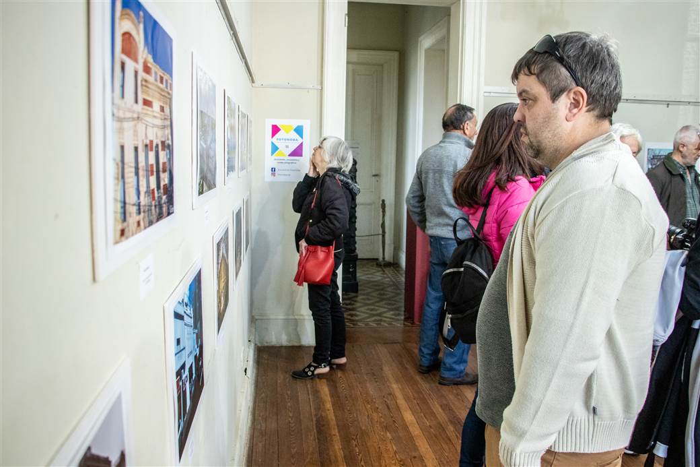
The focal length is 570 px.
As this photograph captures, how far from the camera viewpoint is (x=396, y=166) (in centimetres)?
823

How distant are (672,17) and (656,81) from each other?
1.85 ft

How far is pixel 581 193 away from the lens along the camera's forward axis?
1.14 m

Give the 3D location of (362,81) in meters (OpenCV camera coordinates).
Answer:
(0.18, -2.17, 8.09)

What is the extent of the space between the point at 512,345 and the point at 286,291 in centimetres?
350

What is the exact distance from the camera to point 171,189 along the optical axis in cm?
103

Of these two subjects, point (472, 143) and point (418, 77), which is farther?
point (418, 77)

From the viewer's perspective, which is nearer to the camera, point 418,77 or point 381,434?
point 381,434

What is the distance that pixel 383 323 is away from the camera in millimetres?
5469

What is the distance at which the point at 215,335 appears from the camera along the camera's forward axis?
1.80 meters

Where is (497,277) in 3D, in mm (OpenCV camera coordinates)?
(377, 114, 1456)

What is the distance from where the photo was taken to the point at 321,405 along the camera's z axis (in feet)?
11.8

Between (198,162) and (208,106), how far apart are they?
10.8 inches

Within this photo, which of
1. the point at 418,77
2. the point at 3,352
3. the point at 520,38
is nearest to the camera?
the point at 3,352

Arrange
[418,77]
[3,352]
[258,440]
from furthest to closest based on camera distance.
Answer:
[418,77], [258,440], [3,352]

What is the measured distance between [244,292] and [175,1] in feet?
8.51

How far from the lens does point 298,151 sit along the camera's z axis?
4.59 meters

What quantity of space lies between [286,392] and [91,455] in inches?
130

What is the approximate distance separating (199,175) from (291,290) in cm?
338

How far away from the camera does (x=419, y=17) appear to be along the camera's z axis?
7.13 meters

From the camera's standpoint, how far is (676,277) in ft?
6.80

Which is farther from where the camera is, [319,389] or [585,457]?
[319,389]

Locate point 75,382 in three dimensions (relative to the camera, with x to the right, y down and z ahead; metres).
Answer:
(-0.27, 0.15, 0.57)
